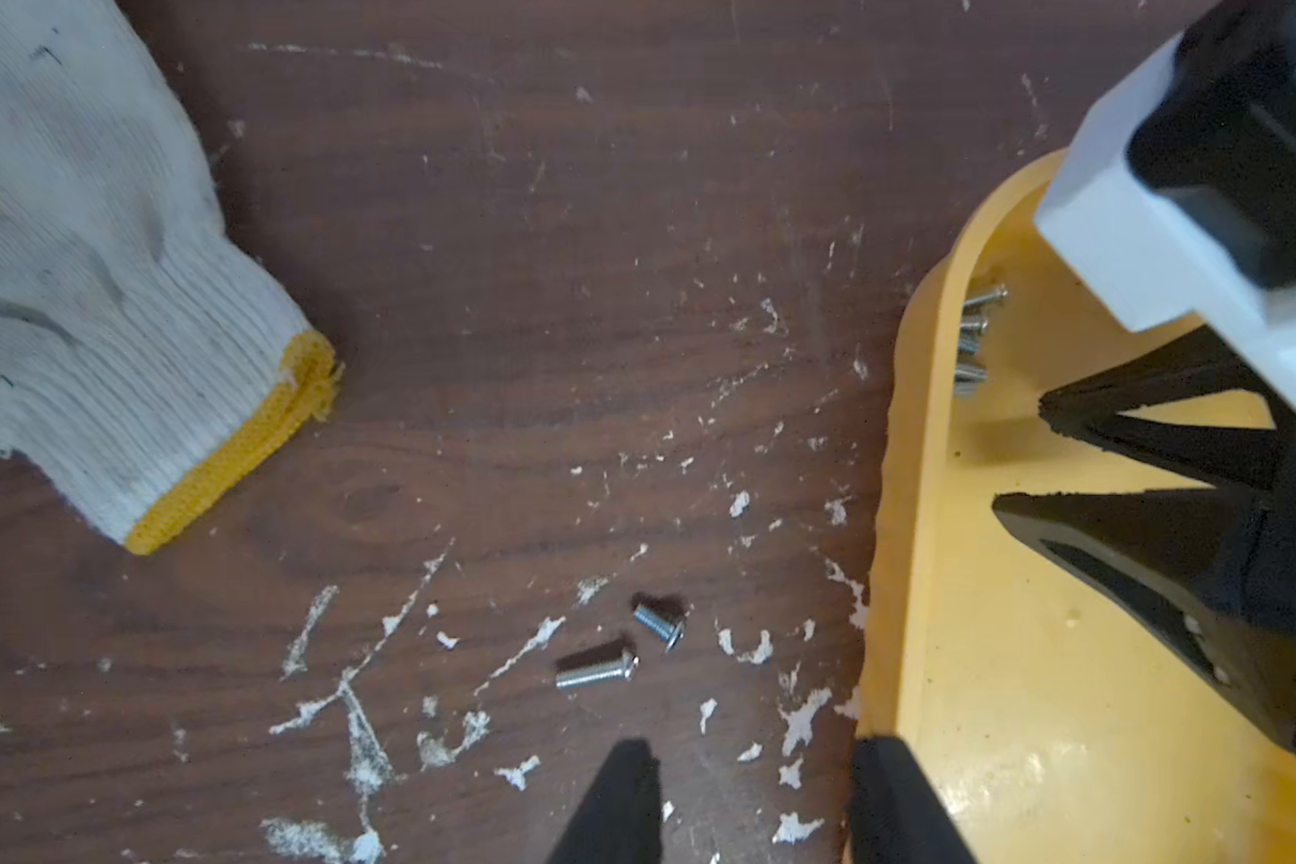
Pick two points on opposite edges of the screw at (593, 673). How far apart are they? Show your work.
Actual size: about 2.4 cm
Opposite edges: (558, 688), (636, 656)
Size in pixels = sqrt((636 - 558)^2 + (688 - 656)^2) = 84 px
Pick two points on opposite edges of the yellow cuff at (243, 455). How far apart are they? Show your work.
Actual size: about 6.4 cm
Opposite edges: (176, 535), (333, 350)
Size in pixels = sqrt((333 - 176)^2 + (535 - 350)^2) = 243 px
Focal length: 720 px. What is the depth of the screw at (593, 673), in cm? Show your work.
Depth = focal length * actual size / size in pixels = 720 * 2.4 / 84 = 20.6 cm
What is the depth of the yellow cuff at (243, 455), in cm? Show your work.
Depth = focal length * actual size / size in pixels = 720 * 6.4 / 243 = 19.0 cm
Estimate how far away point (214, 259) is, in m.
0.196
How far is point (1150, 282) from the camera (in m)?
0.107
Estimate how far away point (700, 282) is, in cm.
22.7
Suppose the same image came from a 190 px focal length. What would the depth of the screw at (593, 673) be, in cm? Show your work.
Depth = focal length * actual size / size in pixels = 190 * 2.4 / 84 = 5.4 cm
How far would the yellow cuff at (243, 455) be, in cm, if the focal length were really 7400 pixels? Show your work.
Depth = focal length * actual size / size in pixels = 7400 * 6.4 / 243 = 194.9 cm
